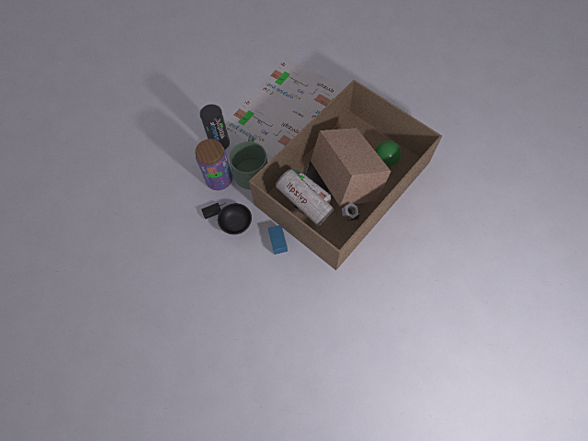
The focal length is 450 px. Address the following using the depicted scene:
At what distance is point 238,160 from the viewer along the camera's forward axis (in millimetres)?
1136

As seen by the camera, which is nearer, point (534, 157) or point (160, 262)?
point (160, 262)

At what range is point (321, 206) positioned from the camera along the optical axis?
96.9 cm

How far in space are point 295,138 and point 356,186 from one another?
0.19 meters

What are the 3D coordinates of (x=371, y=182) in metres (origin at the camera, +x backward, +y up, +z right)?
(-0.999, 0.085, 0.173)

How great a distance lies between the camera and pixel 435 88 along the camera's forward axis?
1.25m

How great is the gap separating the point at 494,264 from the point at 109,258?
900mm

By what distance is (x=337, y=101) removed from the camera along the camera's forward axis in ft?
3.63

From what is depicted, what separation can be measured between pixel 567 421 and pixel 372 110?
0.81 metres

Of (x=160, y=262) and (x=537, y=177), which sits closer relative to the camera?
(x=160, y=262)

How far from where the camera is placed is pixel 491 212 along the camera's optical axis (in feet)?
3.57

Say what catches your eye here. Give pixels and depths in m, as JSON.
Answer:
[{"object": "block", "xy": [277, 239], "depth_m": 1.038}, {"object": "mug", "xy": [247, 161], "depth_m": 1.157}, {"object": "can", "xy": [214, 124], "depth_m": 1.067}, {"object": "jar", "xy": [213, 164], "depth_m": 1.020}]

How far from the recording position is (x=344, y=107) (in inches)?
46.05

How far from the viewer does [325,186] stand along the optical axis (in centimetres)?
111.3

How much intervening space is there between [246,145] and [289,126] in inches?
6.39

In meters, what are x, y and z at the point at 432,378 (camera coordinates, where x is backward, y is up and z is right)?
(-0.934, -0.331, 0.289)

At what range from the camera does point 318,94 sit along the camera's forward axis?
1246mm

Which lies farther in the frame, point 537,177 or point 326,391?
point 537,177
